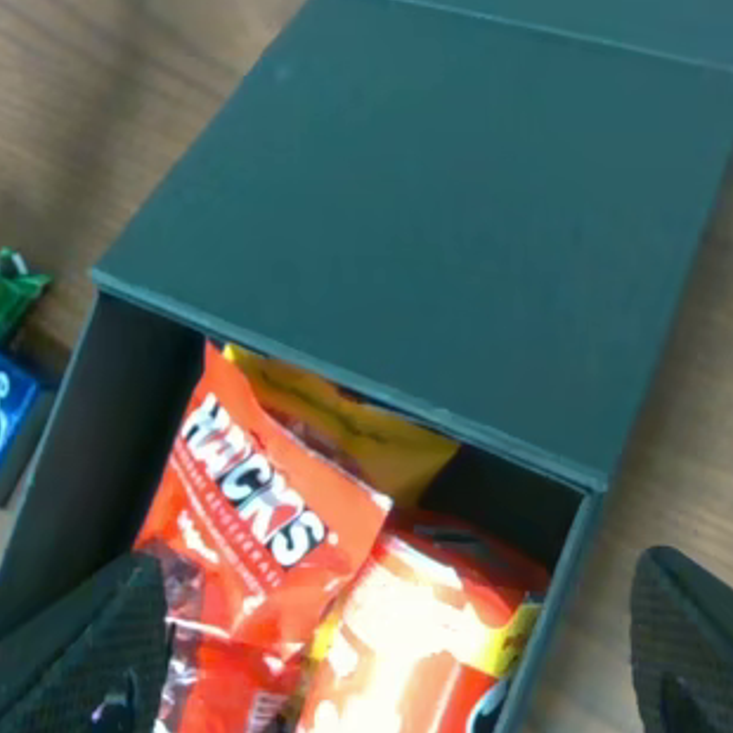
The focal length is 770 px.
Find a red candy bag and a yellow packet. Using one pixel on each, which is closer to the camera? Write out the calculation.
Red candy bag: at (261, 528), depth ≈ 27.2 cm
Yellow packet: at (386, 450), depth ≈ 30.0 cm
Comparison: 27.2 < 30.0
Closer: red candy bag
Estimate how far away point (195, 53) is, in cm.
38.4
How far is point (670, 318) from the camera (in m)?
0.248
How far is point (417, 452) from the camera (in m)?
0.299
